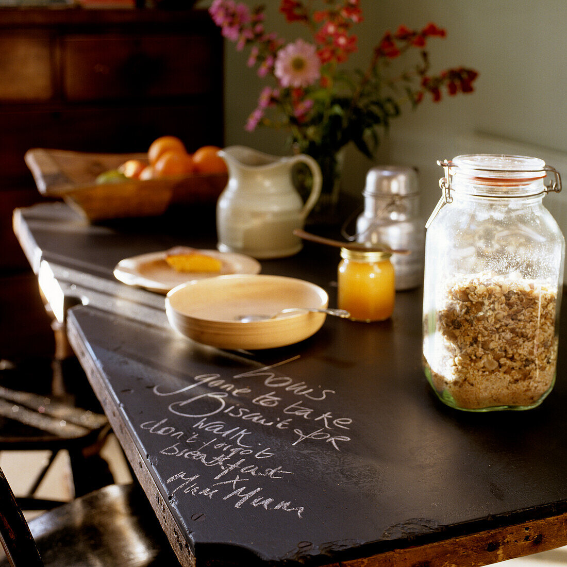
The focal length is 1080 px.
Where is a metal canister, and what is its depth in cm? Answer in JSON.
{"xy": [395, 220], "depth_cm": 148.5}
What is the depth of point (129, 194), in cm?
181.4
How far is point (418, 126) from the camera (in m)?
2.106
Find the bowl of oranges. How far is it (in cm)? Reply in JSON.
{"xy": [130, 178], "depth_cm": 188.7}
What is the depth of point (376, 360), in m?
1.257
